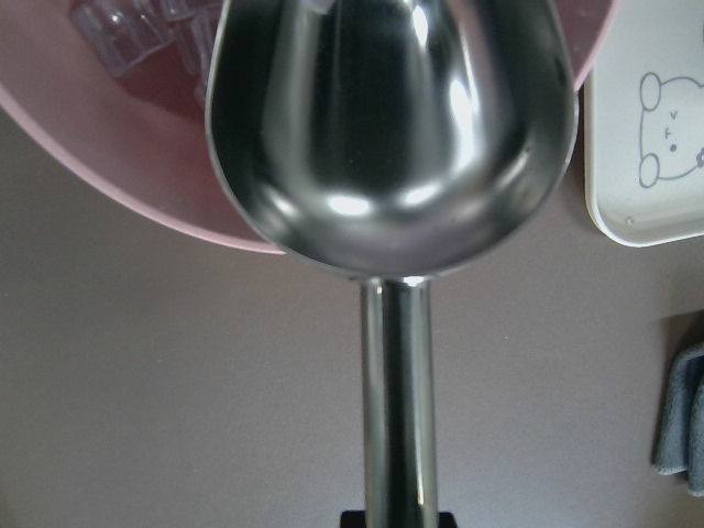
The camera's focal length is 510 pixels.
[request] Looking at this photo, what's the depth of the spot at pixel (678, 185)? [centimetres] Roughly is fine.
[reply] 28 cm
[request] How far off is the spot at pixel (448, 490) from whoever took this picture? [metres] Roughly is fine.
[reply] 0.32 m
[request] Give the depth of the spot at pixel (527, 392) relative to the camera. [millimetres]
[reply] 306 mm
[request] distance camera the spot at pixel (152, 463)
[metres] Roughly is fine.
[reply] 0.28 m
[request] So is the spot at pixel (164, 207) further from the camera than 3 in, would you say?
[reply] yes
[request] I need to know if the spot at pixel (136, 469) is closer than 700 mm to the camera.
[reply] yes
